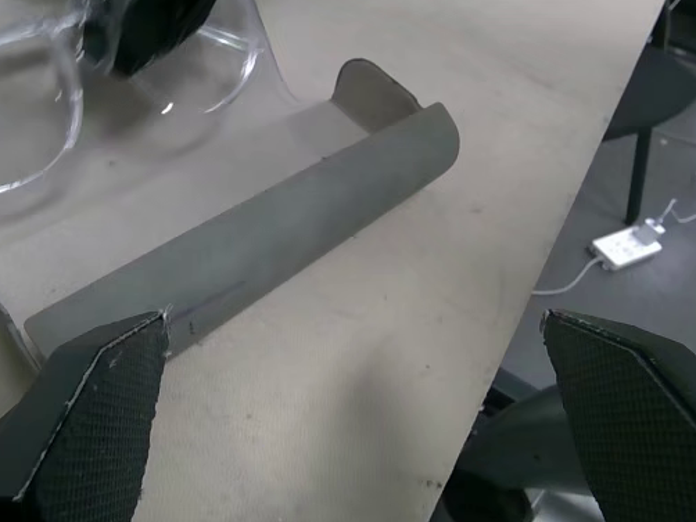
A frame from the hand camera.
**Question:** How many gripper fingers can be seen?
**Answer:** Two

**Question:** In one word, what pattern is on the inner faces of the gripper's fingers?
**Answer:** Grid

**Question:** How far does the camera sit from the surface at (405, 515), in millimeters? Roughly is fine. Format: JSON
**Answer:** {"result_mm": 128}

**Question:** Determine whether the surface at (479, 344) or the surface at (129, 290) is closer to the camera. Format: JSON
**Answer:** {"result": "surface at (129, 290)"}

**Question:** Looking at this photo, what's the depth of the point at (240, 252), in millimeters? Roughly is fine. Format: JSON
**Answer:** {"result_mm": 135}

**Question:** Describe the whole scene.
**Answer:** A long grey object with a curved, rolled-looking edge lies on a pale, slightly marked tabletop, with clear, shiny rounded items and something black at the top left. Two dark gripper fingers reach in from the lower corners. Past the table's edge there is a grey floor with part of a dark chair and a white electrical unit with cables.

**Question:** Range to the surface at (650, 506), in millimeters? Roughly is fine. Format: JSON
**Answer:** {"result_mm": 71}

